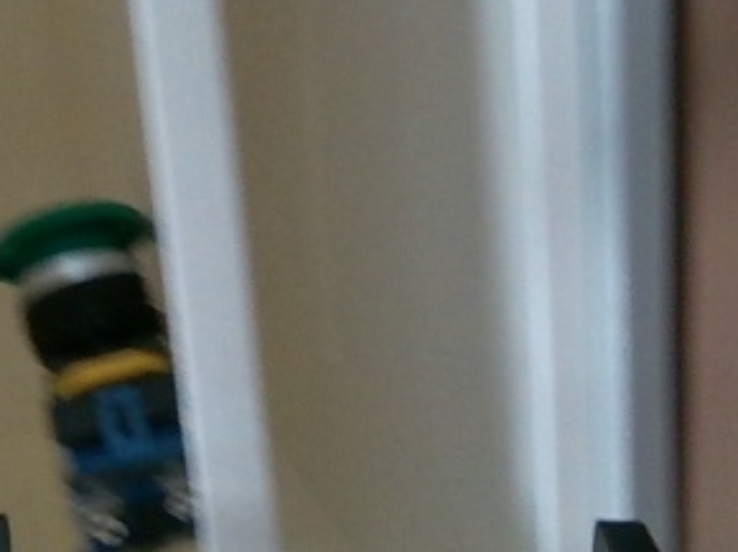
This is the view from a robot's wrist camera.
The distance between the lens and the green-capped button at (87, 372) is 20.9 cm.
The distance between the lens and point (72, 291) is 21.8 cm.
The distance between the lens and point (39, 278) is 22.1 cm.
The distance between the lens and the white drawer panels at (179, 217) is 15.3 cm.
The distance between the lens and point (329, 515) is 38.6 cm.
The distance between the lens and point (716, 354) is 18.5 cm.
